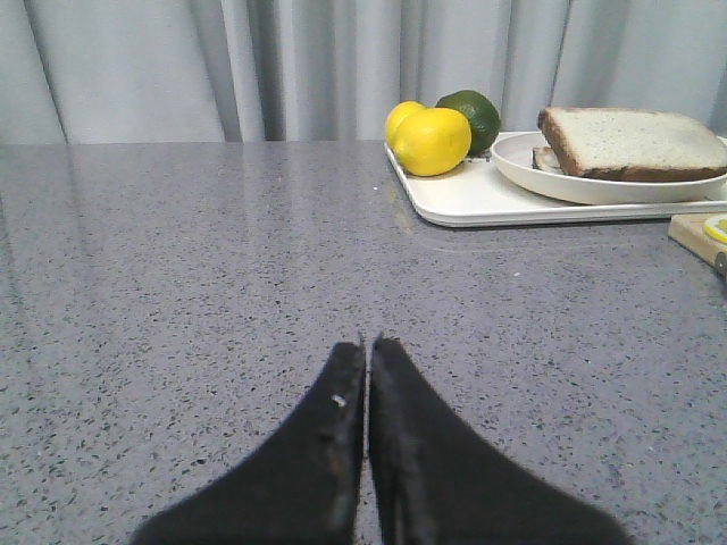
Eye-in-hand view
- Depth to the point at column 469, row 388, please. [mm]
- 245 mm
- Which is the more faraway one, the point at column 74, row 108 or the point at column 496, row 435?
- The point at column 74, row 108
- How far back from the lens is the point at column 703, row 445 (mm)?
- 213 mm
- Looking at this photo, what's the depth of the point at column 710, row 367 (mm)?
- 257 mm
- The point at column 385, row 51 is how far from the point at column 710, row 367 (mm)?
- 527 mm
- Compute the norm of the vector from the point at column 703, row 445 to the point at column 397, row 43. [mm]
- 576 mm
